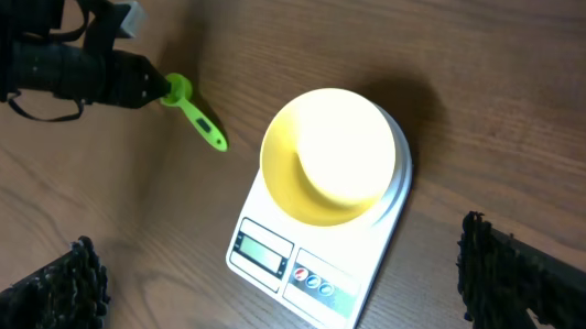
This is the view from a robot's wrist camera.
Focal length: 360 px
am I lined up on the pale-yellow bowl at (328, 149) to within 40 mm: no
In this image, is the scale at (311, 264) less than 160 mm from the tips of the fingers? no
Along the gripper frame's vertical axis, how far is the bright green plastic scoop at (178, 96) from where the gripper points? 79 mm down
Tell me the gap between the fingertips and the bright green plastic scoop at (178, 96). 417 mm
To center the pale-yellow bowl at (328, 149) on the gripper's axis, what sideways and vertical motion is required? 54 mm right, 81 mm down
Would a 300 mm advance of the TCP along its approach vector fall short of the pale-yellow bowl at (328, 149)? no
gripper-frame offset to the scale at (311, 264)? 39 mm right, 186 mm down, 193 mm forward
